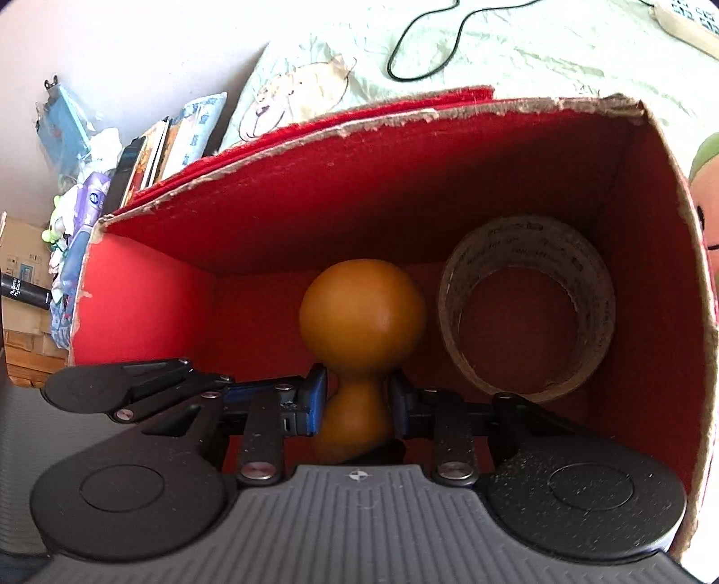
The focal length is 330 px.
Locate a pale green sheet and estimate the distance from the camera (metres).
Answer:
(539,54), 0.202 metres

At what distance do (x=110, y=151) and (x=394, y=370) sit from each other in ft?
2.099

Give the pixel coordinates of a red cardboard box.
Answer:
(359,202)

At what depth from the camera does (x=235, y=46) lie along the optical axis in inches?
13.96

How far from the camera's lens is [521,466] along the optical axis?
0.054 meters

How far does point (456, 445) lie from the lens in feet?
0.211

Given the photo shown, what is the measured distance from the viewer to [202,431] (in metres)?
0.067

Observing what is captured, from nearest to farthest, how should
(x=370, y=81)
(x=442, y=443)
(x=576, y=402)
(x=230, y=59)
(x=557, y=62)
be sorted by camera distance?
(x=442, y=443) → (x=576, y=402) → (x=557, y=62) → (x=370, y=81) → (x=230, y=59)

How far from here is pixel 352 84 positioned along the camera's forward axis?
0.282 metres

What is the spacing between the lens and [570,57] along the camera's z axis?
0.188 meters

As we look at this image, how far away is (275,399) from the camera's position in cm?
8.3

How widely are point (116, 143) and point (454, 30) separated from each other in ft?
1.902

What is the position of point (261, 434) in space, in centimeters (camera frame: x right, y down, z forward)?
(-2.1, 3.2, 6.8)

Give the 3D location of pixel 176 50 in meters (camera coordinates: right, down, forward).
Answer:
(-0.265, -0.354, 0.343)

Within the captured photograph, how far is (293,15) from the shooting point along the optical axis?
0.311 meters

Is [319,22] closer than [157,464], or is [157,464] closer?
[157,464]

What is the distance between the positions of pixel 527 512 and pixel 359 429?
0.222ft

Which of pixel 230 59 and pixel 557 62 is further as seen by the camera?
pixel 230 59
